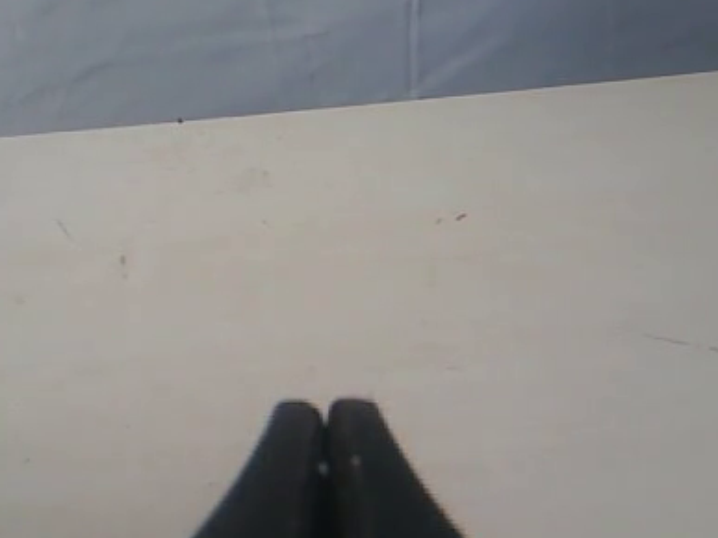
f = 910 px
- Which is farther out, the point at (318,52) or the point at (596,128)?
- The point at (318,52).
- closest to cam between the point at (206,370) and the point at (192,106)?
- The point at (206,370).
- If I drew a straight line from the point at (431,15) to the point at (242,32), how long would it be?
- 17.0 cm.
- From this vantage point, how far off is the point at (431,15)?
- 81.6 cm.
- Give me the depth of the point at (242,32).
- 80.4 cm.
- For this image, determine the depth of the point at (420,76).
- 84.6 cm.
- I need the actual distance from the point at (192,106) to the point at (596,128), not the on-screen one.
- 37.6 cm.
